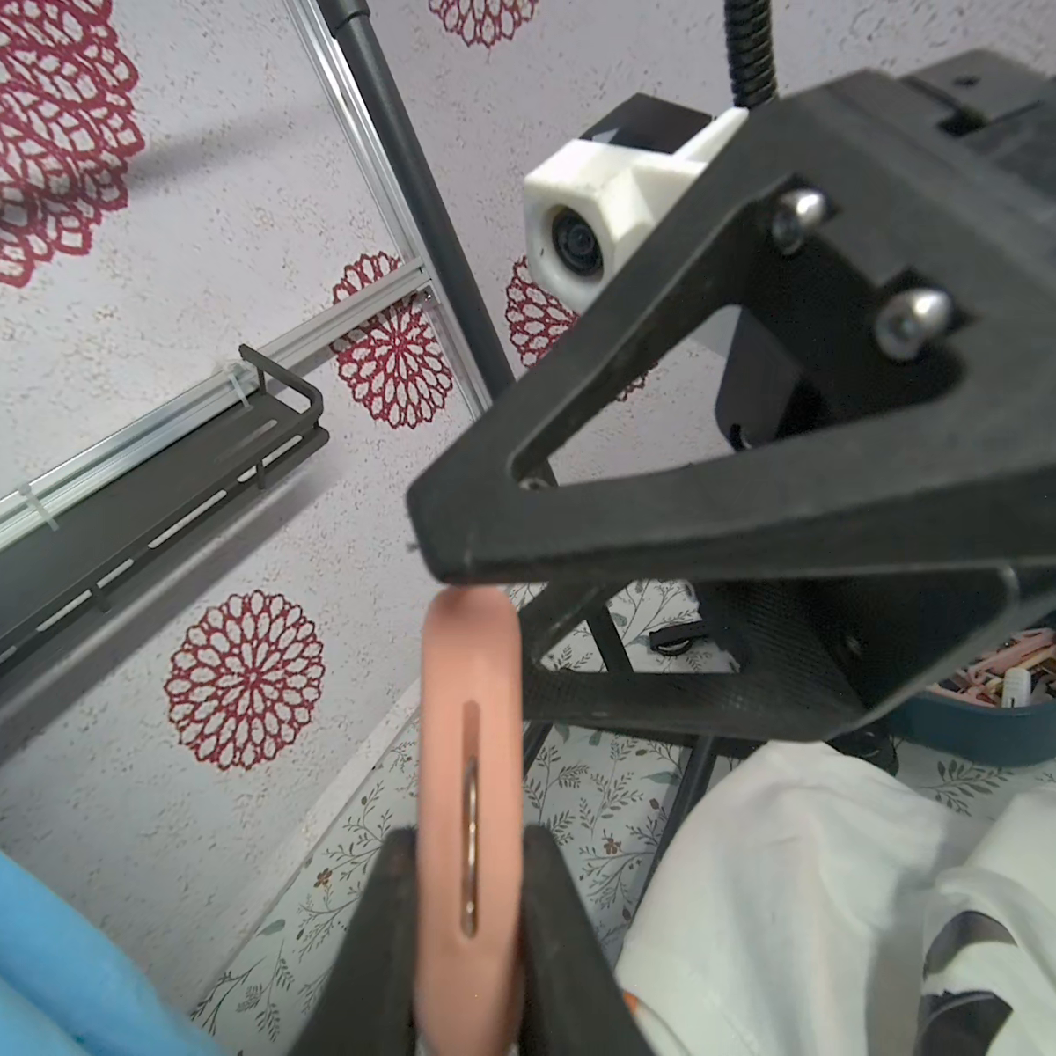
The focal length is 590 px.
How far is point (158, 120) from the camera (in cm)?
55.6
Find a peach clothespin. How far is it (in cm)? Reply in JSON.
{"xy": [468, 980], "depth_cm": 6.3}
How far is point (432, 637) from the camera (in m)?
0.083
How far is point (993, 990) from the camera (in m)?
0.213
